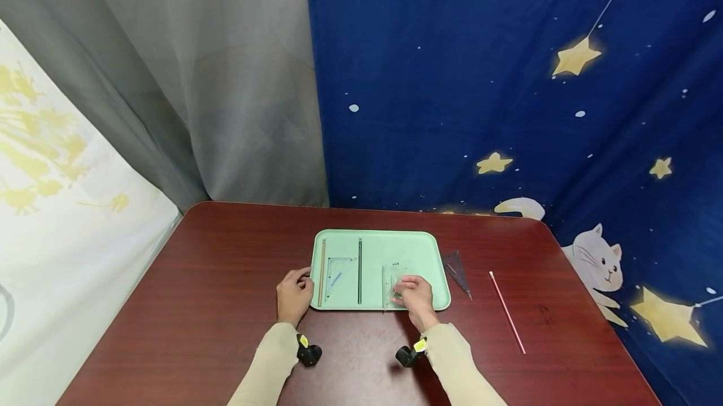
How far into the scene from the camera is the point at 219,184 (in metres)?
0.684

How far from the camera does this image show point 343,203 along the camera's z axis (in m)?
0.730

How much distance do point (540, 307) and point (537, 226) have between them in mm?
273

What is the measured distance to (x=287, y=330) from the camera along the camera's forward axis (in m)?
0.448

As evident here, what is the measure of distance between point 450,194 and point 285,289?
469 millimetres

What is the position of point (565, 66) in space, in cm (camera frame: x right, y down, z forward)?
(32.9, -25.3, 44.7)

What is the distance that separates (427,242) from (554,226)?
0.376 m

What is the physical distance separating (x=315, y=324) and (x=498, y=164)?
1.797 ft

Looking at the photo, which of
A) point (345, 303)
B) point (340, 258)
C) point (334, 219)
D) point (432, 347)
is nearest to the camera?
point (432, 347)

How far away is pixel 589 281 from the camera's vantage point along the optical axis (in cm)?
61.2

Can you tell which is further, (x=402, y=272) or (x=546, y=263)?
(x=546, y=263)

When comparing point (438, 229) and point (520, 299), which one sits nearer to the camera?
point (520, 299)

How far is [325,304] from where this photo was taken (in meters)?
0.549

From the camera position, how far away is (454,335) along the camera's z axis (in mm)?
423

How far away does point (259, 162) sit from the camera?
618mm

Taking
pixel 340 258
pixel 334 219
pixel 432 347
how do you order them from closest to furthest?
pixel 432 347
pixel 340 258
pixel 334 219

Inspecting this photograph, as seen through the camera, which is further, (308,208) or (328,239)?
(308,208)

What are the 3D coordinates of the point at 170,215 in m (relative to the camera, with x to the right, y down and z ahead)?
(-0.495, 0.036, 0.668)

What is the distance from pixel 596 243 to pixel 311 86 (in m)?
0.700

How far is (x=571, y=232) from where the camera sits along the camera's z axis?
0.677 m

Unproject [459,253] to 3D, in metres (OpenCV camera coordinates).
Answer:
(0.226, 0.140, 0.663)

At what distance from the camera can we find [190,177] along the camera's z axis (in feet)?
2.241

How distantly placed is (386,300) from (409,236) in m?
0.193
